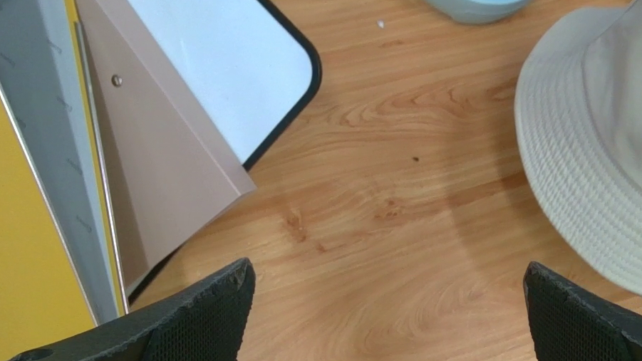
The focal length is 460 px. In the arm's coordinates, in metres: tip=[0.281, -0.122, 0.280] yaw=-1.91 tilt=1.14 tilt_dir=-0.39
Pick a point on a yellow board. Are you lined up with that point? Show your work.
Yellow board: pixel (8, 301)
Where the gripper would land if lowered straight down: (357, 312)
Gap right in the image ≈ -0.220 m
Gap up in the image ≈ -0.002 m
Image right, in the arm's axes = (cos(yaw), sin(yaw)) = (cos(-1.91), sin(-1.91)) = (-0.333, -0.943)
Image up, in the arm's axes = (-sin(yaw), cos(yaw)) = (0.943, -0.333)
Move = gap right * image right + gap up * image up = -0.220 * (-0.333, -0.943) + (-0.002) * (0.943, -0.333) = (0.071, 0.208) m
Goal = tip + move = (0.281, -0.122) + (0.071, 0.208) = (0.352, 0.086) m
Distance to move = sqrt(0.071^2 + 0.208^2) = 0.220 m
Lined up (within 0.02 m)? 0.220 >= 0.02, so no
